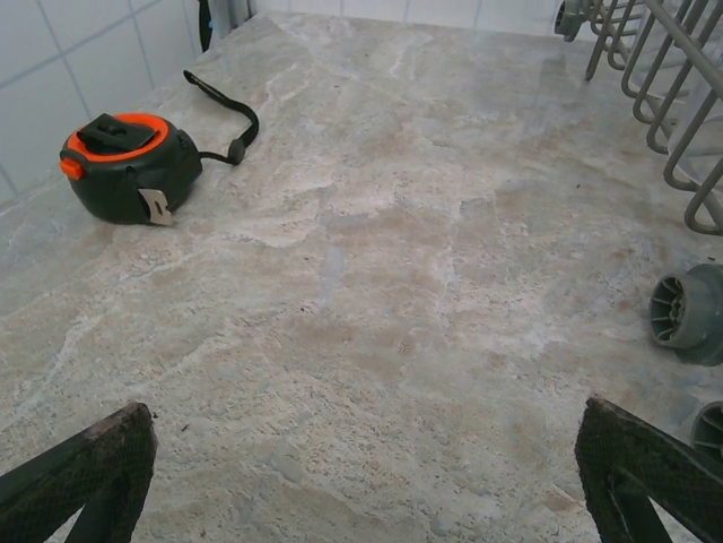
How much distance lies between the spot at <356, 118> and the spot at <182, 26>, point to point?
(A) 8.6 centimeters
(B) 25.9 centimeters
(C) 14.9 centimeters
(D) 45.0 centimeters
(B)
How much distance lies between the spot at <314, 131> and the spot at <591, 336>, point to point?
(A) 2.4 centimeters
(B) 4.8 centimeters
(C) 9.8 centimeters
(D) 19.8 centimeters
(D)
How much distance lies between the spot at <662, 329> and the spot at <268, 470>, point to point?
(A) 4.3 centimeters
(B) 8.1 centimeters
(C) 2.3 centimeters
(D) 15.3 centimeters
(D)
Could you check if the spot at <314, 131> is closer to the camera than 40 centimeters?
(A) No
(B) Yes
(B)
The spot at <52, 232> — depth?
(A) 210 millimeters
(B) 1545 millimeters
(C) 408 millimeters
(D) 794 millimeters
(A)
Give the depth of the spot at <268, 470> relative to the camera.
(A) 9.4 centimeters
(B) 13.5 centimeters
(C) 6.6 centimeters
(B)
